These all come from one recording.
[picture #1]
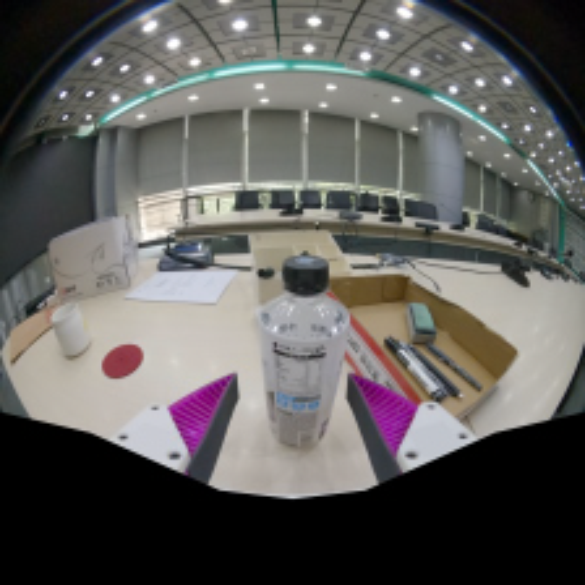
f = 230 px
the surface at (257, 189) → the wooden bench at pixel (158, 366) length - 201.5 inches.
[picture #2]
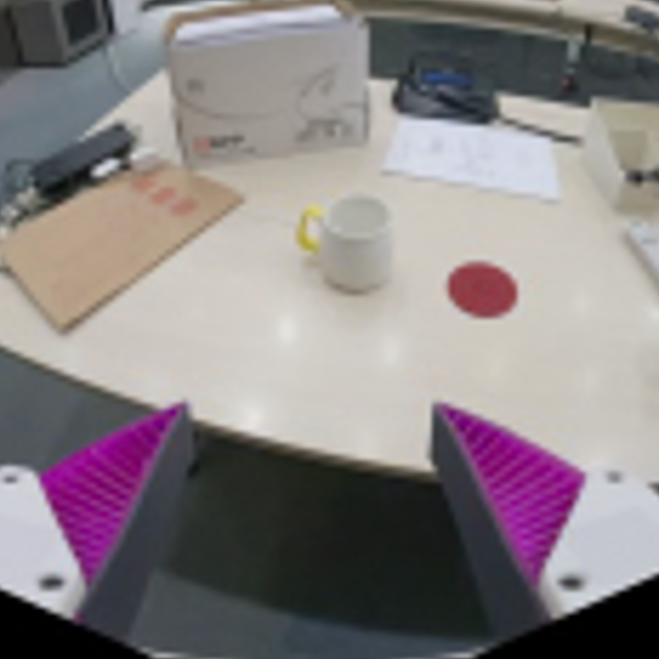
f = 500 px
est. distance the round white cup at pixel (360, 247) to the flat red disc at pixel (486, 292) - 6.8 inches.
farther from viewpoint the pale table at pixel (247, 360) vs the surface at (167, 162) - The surface at (167, 162).
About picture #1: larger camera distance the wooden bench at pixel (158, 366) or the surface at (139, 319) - The surface at (139, 319).
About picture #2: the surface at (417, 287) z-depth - 23.9 inches.
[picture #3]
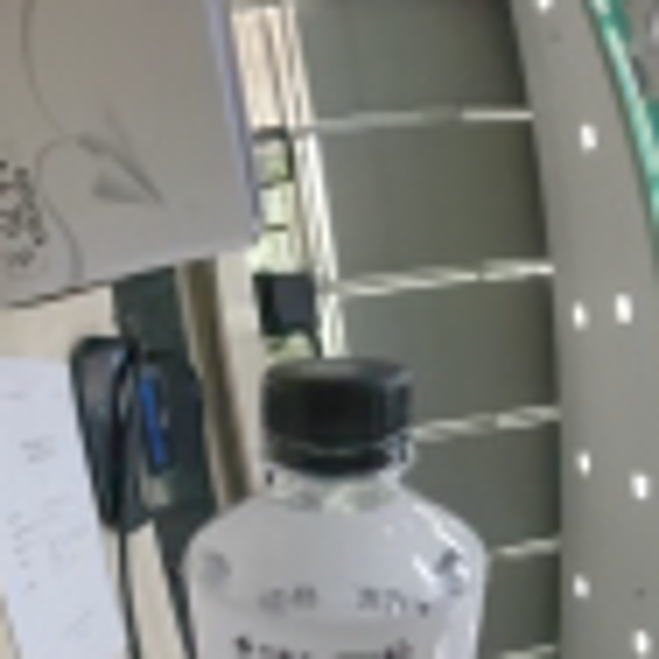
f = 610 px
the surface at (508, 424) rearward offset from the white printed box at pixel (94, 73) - 197.8 inches.
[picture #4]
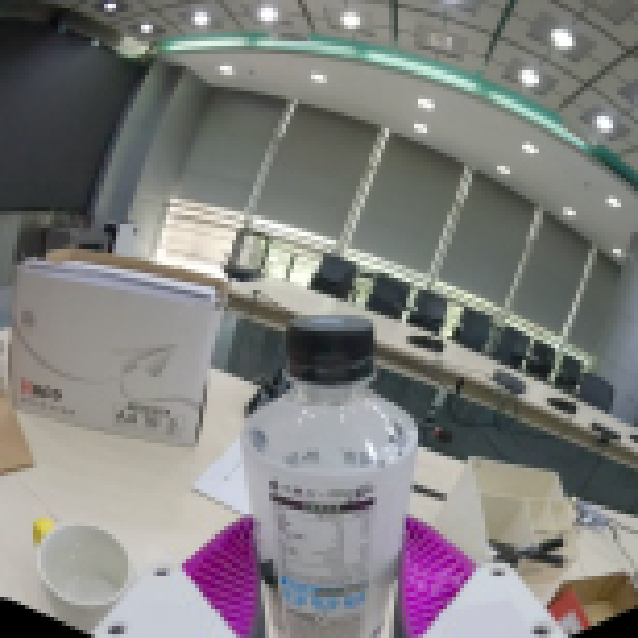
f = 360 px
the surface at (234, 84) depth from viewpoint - 170.5 inches.
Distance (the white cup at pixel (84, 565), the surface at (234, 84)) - 221.5 inches.
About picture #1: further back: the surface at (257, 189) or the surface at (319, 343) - The surface at (257, 189).
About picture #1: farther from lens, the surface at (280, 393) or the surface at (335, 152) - The surface at (335, 152).
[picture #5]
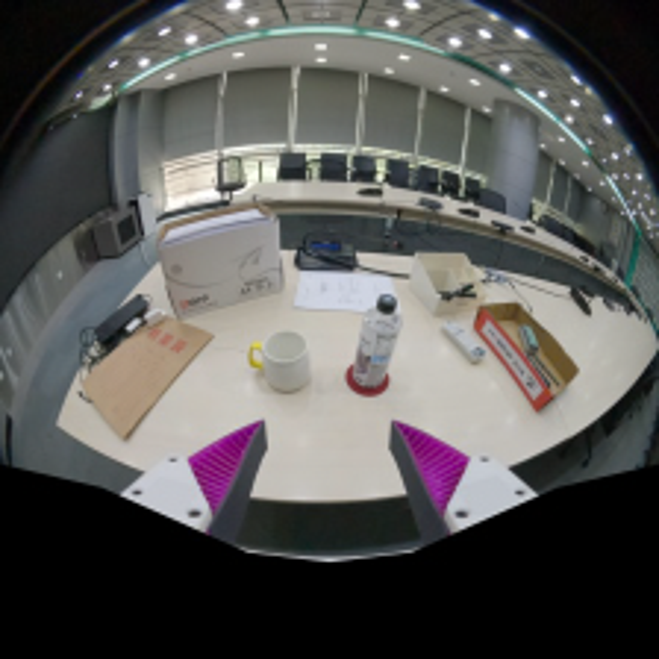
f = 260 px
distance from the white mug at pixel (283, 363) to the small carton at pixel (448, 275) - 23.4 inches.
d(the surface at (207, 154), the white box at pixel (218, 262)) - 192.9 inches.
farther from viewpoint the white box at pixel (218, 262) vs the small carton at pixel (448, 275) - The small carton.
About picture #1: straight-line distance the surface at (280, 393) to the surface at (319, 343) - 2.3 inches.
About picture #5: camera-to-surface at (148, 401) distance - 16.2 inches.
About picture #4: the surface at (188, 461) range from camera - 18.2 inches.
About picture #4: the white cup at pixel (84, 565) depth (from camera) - 8.1 inches.
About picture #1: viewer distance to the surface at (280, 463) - 7.2 inches.
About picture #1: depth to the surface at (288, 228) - 70.2 inches.
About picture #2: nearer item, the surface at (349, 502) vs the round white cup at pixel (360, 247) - The round white cup at pixel (360, 247).
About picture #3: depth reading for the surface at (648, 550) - 144.0 inches.
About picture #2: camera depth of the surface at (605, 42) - 60.6 inches.
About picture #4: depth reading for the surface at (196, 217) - 195.4 inches.
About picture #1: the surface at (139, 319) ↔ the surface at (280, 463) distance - 16.5 inches.
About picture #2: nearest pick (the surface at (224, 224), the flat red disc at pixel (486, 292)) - The flat red disc at pixel (486, 292).
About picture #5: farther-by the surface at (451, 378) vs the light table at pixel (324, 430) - 4.0 inches.
